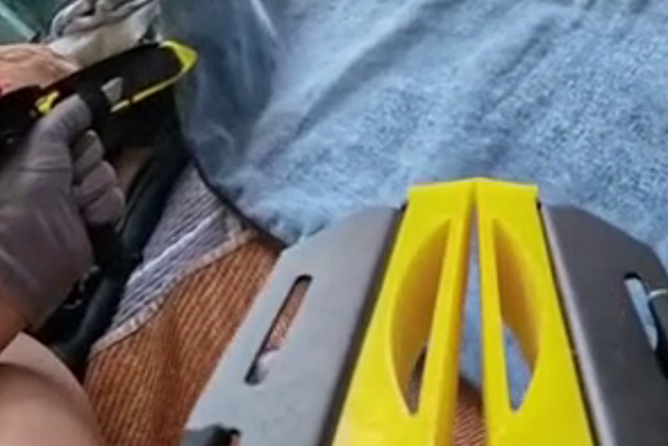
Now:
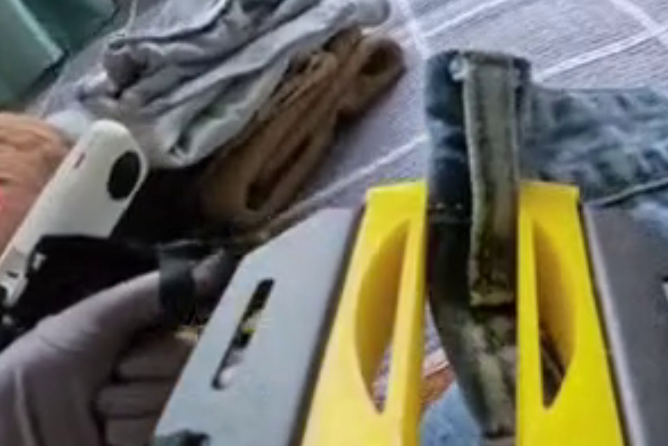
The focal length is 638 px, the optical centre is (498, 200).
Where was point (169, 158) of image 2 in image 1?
[139, 46]
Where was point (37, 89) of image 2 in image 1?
hidden
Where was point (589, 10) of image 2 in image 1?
out of view
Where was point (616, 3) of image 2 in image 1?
out of view
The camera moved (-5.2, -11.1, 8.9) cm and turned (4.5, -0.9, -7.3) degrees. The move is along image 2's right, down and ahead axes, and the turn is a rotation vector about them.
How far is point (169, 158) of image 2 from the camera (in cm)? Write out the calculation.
Match in image 1: (139, 46)
Lens distortion: too large to triangulate
Depth ≈ 47.9 cm
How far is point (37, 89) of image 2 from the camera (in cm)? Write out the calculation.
Match in image 1: hidden, so can't triangulate
Depth ≈ 124.8 cm
